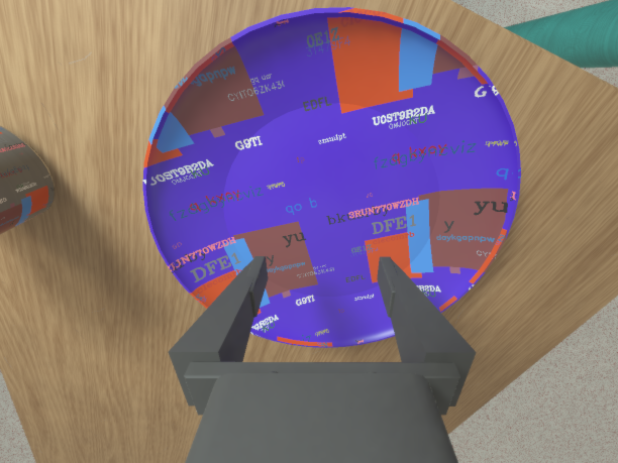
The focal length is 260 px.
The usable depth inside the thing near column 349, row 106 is 23 mm.
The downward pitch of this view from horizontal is 59°.
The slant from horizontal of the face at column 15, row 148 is 90°.
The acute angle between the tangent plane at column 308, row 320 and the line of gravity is 66°.
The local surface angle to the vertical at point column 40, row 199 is 1°.
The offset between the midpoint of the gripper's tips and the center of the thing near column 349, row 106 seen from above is 11 mm.
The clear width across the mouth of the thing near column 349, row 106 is 258 mm.
